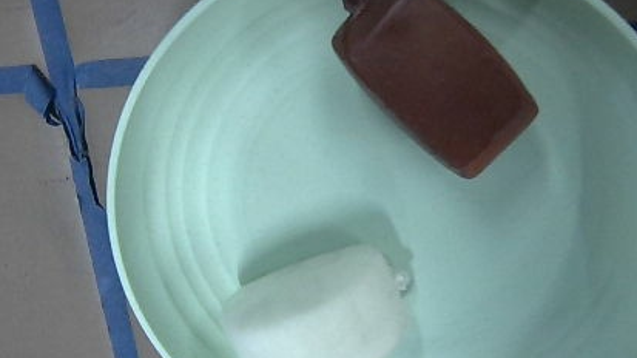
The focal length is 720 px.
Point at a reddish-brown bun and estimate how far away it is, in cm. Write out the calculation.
Position in the image: (435, 93)
Opposite edges: (386, 111), (472, 25)
Size in pixels = √((472 − 386)² + (111 − 25)²) = 122 px
True size ≈ 3.5 cm
Distance from the camera = focal length × true size / size in pixels = 720 × 3.5 / 122 = 20.7 cm
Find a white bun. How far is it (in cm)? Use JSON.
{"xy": [318, 323], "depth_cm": 23.1}
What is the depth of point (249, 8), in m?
0.225
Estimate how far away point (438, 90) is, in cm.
20.7
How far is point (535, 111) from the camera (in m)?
0.210
